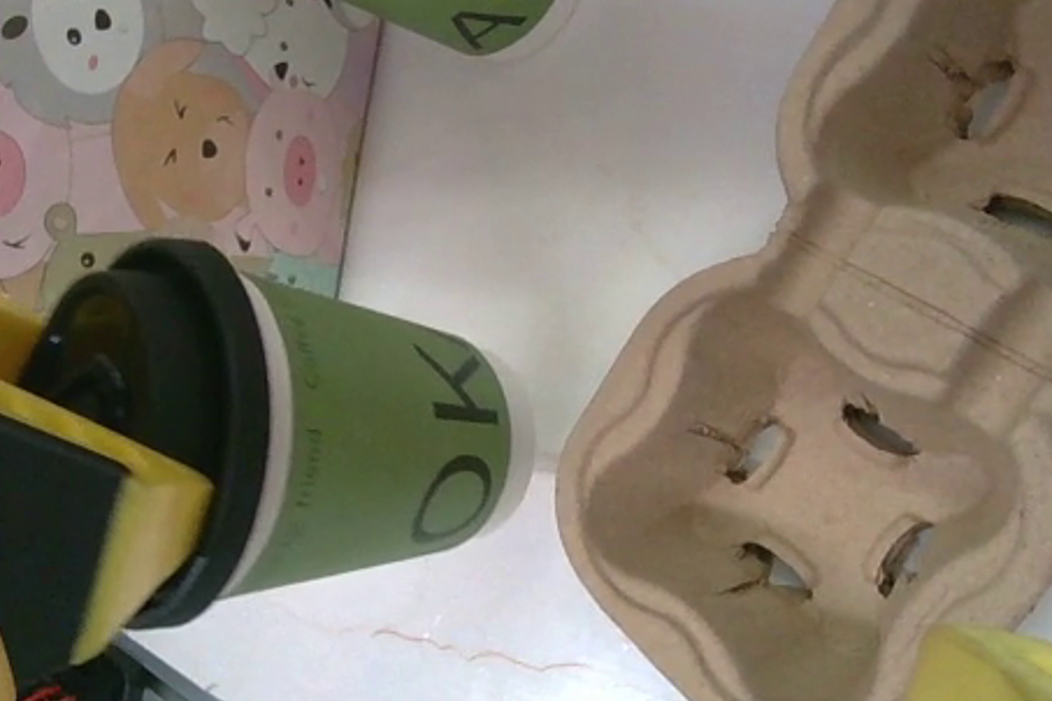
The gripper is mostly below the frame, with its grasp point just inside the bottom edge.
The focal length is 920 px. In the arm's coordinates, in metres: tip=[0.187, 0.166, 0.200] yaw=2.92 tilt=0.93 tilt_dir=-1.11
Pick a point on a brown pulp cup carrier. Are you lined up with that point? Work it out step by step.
Brown pulp cup carrier: pixel (813, 470)
Going straight down, the gripper lands at: (889, 599)
Gap right in the picture ~ -0.023 m
Gap up in the picture ~ 0.032 m
Picture right, in the arm's axes = (cos(yaw), sin(yaw)) = (cos(2.92), sin(2.92)) = (-0.976, 0.220)
Picture up, in the arm's axes = (-sin(yaw), cos(yaw)) = (-0.220, -0.976)
Move = gap right * picture right + gap up * picture up = -0.023 * (-0.976, 0.220) + 0.032 * (-0.220, -0.976) = (0.015, -0.036) m
Target = tip + move = (0.187, 0.166) + (0.015, -0.036) = (0.202, 0.130) m
Distance to move = sqrt(0.015**2 + (-0.036)**2) = 0.039 m
Lined up (within 0.02 m)? 0.039 >= 0.02, so no
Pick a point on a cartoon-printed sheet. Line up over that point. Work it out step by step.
Cartoon-printed sheet: pixel (128, 89)
Going straight down, the gripper lands at: (889, 599)
Gap right in the picture ~ -0.208 m
Gap up in the picture ~ 0.162 m
Picture right, in the arm's axes = (cos(yaw), sin(yaw)) = (cos(2.92), sin(2.92)) = (-0.976, 0.220)
Picture up, in the arm's axes = (-sin(yaw), cos(yaw)) = (-0.220, -0.976)
Move = gap right * picture right + gap up * picture up = -0.208 * (-0.976, 0.220) + 0.162 * (-0.220, -0.976) = (0.167, -0.204) m
Target = tip + move = (0.187, 0.166) + (0.167, -0.204) = (0.354, -0.038) m
Distance to move = sqrt(0.167**2 + (-0.204)**2) = 0.264 m
Lined up already (within 0.02 m)? 0.264 >= 0.02, so no
